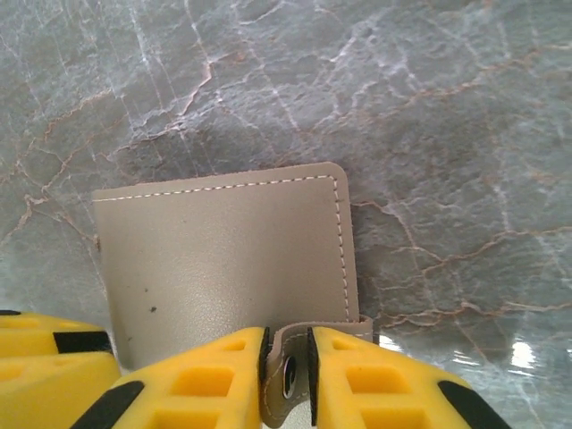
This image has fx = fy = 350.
Estimate how far from the lens the spot at (230, 145) is. Reply in plain English.
Answer: Looking through the camera, the spot at (230, 145) is about 11.1 centimeters away.
Depth to the spot at (106, 231), please. Reply in plain English.
Answer: The camera depth at the spot at (106, 231) is 10.8 centimeters.
how far is it the spot at (230, 145) to the spot at (488, 193)
Reply in plain English.
Answer: Measured in 3D, the distance from the spot at (230, 145) to the spot at (488, 193) is 7.5 centimeters.
what's the real distance the spot at (273, 156) to the spot at (133, 284)
Reply in plain English.
Answer: The spot at (273, 156) and the spot at (133, 284) sit about 5.7 centimeters from each other.
How far into the scene is the spot at (273, 156), counting from the camera? Reply in plain English.
Answer: The distance from the camera to the spot at (273, 156) is 10.6 centimeters.
How far away from the viewer does the spot at (536, 313) sit? Reply in plain English.
Answer: Measured from the camera, the spot at (536, 313) is 8.8 centimeters away.
Is the separation between the spot at (133, 284) and the camera under 8 centimeters? Write 1 for yes and 0 for no.
Answer: 0
Estimate how far from the lens the spot at (488, 193) is. Reply in plain English.
Answer: The picture puts the spot at (488, 193) at a depth of 8.7 centimeters.
